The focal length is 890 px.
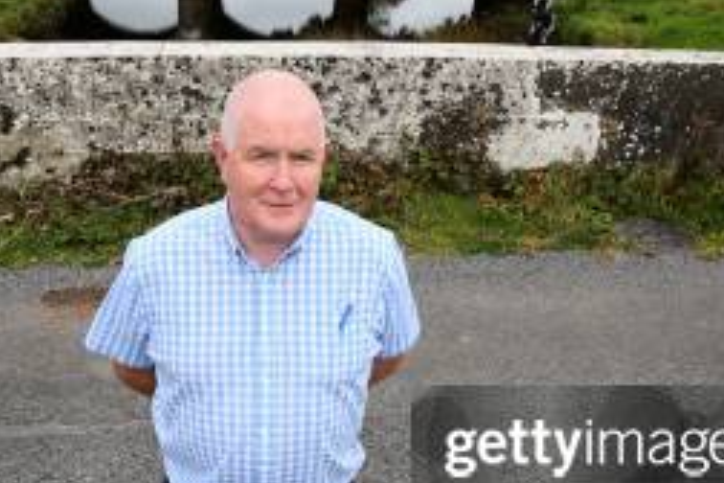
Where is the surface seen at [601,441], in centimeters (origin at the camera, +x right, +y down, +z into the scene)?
(101, 86, 395)

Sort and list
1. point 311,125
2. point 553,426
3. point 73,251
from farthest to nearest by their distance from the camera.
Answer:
point 73,251
point 553,426
point 311,125

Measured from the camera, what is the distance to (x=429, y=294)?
498 cm

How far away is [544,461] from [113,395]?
1.89m

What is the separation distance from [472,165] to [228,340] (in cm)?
438

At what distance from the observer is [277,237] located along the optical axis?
2.05 metres

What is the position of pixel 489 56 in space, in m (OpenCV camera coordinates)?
(0.83, -1.23, 6.17)

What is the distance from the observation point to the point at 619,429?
403 centimetres

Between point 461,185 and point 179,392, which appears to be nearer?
point 179,392

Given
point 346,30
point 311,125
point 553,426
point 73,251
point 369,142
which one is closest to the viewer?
point 311,125

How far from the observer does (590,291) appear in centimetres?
515

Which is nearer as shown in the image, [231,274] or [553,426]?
[231,274]

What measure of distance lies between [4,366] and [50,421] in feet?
1.71

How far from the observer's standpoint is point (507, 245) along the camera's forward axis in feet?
18.4

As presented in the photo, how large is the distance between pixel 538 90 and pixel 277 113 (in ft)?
14.9

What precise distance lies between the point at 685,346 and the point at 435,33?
23952mm

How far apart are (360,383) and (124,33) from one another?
2946 cm

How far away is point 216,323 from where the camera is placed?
2.05 meters

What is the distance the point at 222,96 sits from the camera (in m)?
5.84

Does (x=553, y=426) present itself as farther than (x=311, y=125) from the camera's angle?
Yes

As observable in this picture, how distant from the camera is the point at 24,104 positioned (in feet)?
18.2

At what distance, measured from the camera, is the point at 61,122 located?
5632 mm

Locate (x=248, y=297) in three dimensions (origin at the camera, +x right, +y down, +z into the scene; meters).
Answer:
(-0.27, 0.13, 2.06)
